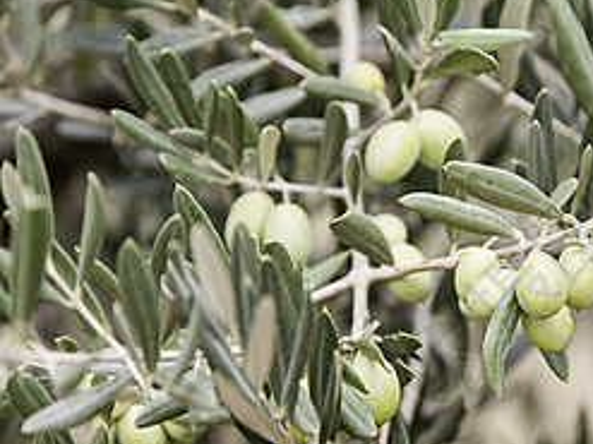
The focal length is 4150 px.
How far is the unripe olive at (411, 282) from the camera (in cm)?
142.1
